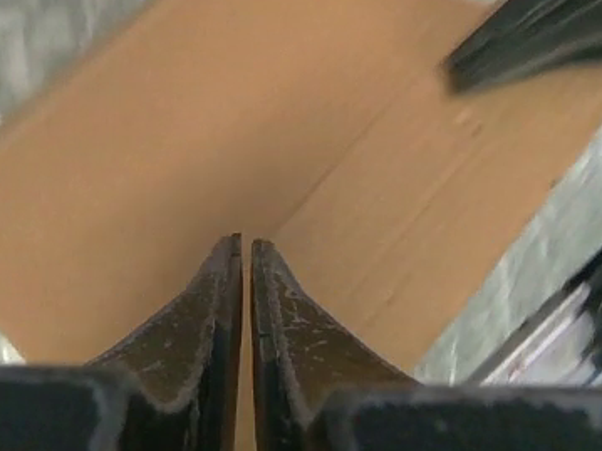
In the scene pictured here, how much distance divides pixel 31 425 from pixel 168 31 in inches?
8.26

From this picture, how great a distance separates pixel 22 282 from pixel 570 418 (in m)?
0.175

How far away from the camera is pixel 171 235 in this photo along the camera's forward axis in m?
0.186

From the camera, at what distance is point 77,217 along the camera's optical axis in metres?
0.192

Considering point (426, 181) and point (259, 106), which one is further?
point (259, 106)

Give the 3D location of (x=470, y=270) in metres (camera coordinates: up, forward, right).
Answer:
(-0.011, 0.174, 0.043)

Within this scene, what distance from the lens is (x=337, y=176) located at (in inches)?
7.44

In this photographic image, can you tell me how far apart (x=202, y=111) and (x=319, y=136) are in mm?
40

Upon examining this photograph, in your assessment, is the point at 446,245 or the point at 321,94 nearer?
the point at 446,245

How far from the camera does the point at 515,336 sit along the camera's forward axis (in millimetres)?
422

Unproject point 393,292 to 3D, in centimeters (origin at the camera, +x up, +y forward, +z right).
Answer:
(-1.7, 17.1, 2.3)

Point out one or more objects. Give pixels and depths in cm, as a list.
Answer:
- creased brown panel (220, 96): 21.0 cm

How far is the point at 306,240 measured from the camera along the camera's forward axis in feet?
0.591

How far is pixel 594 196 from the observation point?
1.446 ft

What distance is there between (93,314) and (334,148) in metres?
0.083

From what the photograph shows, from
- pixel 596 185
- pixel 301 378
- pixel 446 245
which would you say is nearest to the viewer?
pixel 301 378

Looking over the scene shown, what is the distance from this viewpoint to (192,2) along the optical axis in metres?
0.231

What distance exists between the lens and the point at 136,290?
0.179 meters
